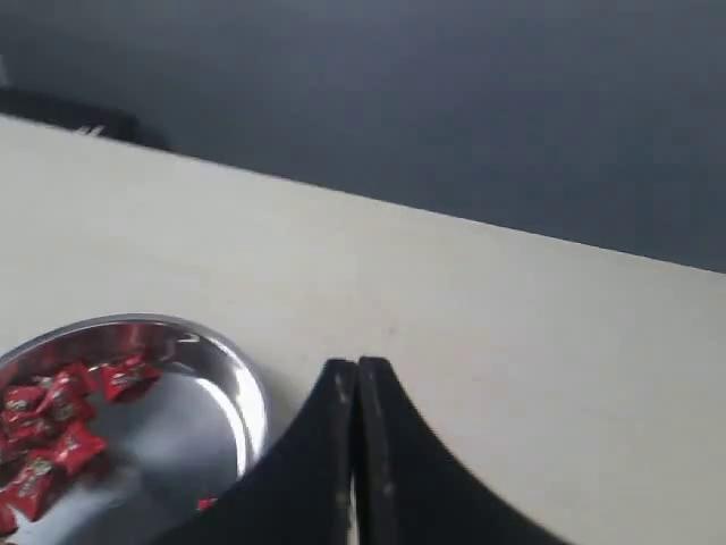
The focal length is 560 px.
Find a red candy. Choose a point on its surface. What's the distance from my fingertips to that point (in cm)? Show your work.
Where the fingertips would meet: pixel (358, 399), depth ≈ 12.0 cm
Red candy: pixel (76, 447), depth ≈ 38.5 cm
Ahead = object depth − fingertip depth = 38.5 − 12.0 = 26.5 cm
Right of the fingertips ≈ -19.4 cm
Down from the fingertips ≈ 10.2 cm
Total distance = √(ahead² + right² + down²) = √(26.5² + (-19.4)² + 10.2²) = 34.4 cm
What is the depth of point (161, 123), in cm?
106.2
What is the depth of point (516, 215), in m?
0.891
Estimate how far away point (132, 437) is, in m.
0.412
